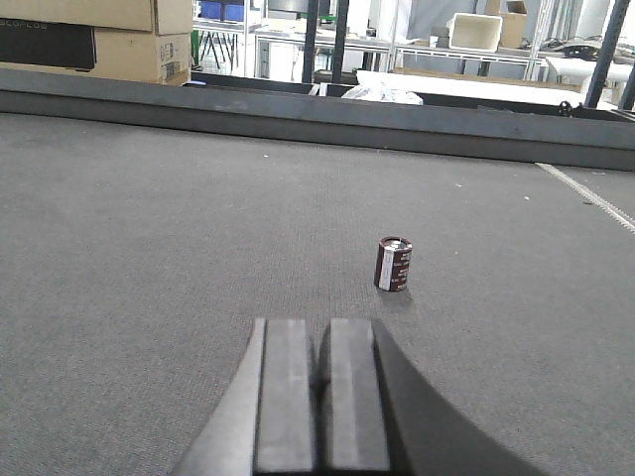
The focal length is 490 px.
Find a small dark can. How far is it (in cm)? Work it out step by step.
Location: (394, 265)
Endpoints: (389, 290), (396, 237)
Size in pixels = √((396 − 389)² + (290 − 237)²) = 53 px
True size ≈ 4.8 cm
Depth = focal length × true size / size in pixels = 490 × 4.8 / 53 = 44.4 cm
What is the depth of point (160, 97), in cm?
87.5
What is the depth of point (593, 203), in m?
0.707
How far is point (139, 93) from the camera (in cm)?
86.5
